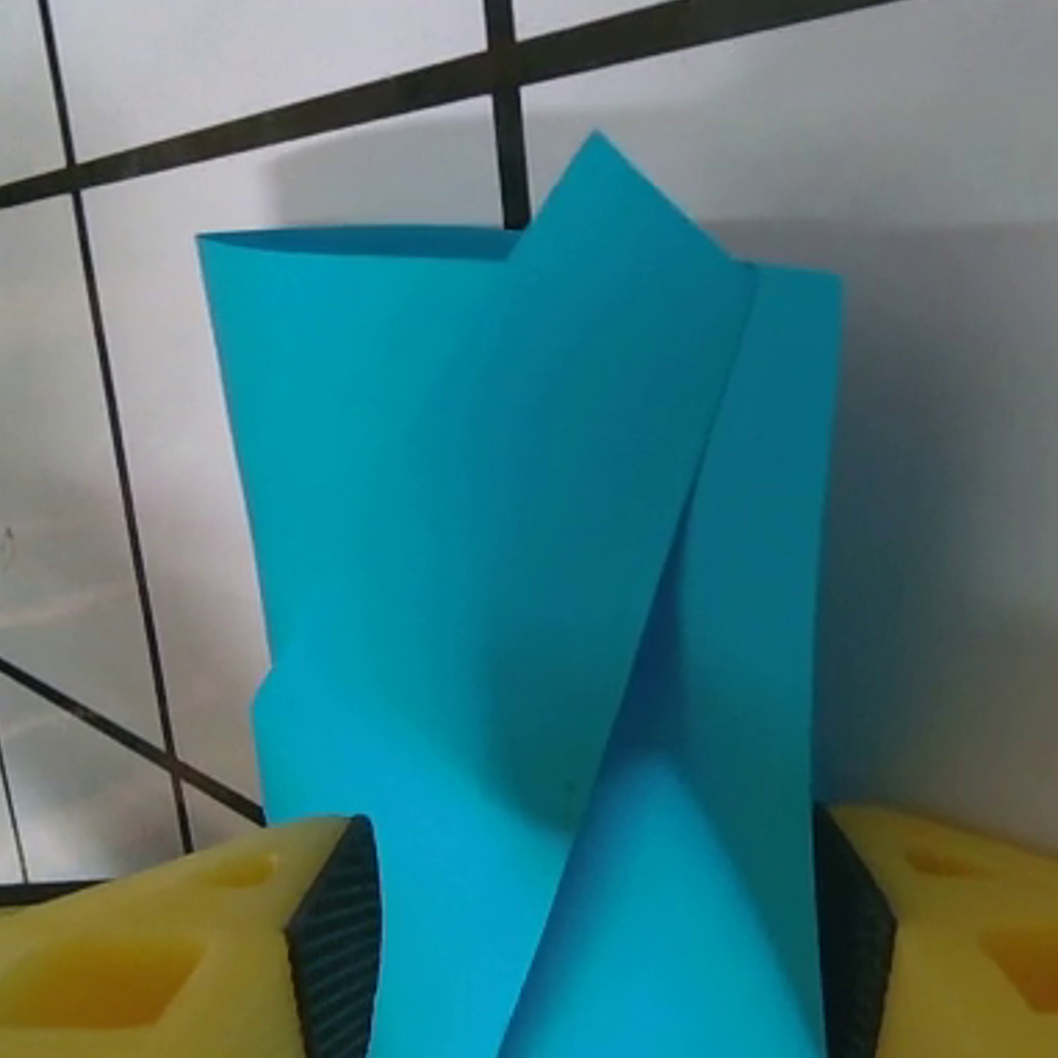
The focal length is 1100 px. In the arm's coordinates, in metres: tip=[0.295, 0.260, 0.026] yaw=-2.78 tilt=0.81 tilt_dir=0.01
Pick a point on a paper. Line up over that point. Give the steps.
Paper: pixel (513, 591)
Where the gripper would land: (623, 846)
Gap right in the picture ≈ -0.011 m
Gap up in the picture ≈ 0.021 m
Picture right, in the arm's axes = (cos(yaw), sin(yaw)) = (cos(-2.78), sin(-2.78)) = (-0.935, -0.354)
Picture up, in the arm's axes = (-sin(yaw), cos(yaw)) = (0.354, -0.935)
Move = gap right × picture right + gap up × picture up = -0.011 × (-0.935, -0.354) + 0.021 × (0.354, -0.935) = (0.018, -0.016) m
Goal = tip + move = (0.295, 0.260) + (0.018, -0.016) = (0.313, 0.244) m
Length of the move = √(0.018² + (-0.016)²) = 0.024 m
Lined up before moving (within 0.02 m)? 0.024 ≥ 0.02, so no
